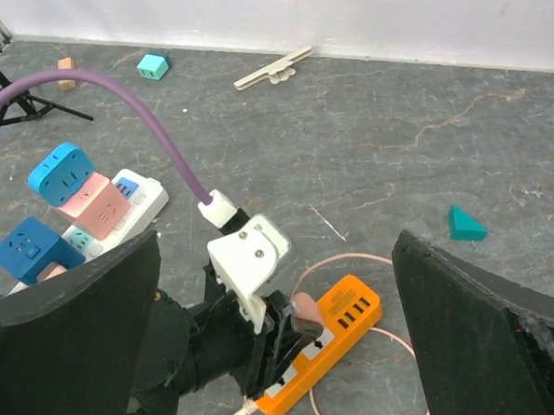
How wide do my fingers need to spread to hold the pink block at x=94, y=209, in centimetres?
That'd be about 6.1 cm.
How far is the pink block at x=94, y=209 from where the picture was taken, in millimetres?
Roughly 470 mm.
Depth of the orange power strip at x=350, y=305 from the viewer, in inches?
The orange power strip at x=350, y=305 sits about 16.4 in away.
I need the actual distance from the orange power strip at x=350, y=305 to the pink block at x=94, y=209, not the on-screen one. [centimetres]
31.0 cm
